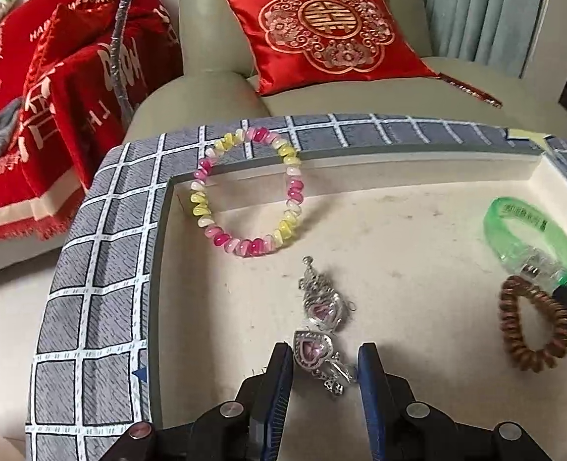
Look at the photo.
Input: What depth does the camera see the spot at pixel <308, 103> at? Answer in a sentence.
Output: As far as I can tell, the spot at pixel <308, 103> is 53.6 cm from the camera.
Input: How much distance separates the camera from the spot at pixel <416, 73>? Answer in a sentence.
Output: The spot at pixel <416, 73> appears at a camera distance of 60.2 cm.
Input: When you look at this photo, can you tell me which of the two, the spot at pixel <517, 362> or the spot at pixel <289, 14>, is positioned farther away from the camera that took it? Answer in a sentence.
Output: Looking at the spot at pixel <517, 362> and the spot at pixel <289, 14>, the one further back is the spot at pixel <289, 14>.
Input: Work out whether the spot at pixel <419, 124> or the spot at pixel <469, 392> is the more distant one. Answer in a sentence.
Output: In this photo, of the spot at pixel <419, 124> and the spot at pixel <469, 392>, the more distant one is the spot at pixel <419, 124>.
Input: How distant is the spot at pixel <469, 392> from the spot at pixel <419, 124>? Answer in a sentence.
Output: The distance separating the spot at pixel <419, 124> and the spot at pixel <469, 392> is roughly 24.9 cm.
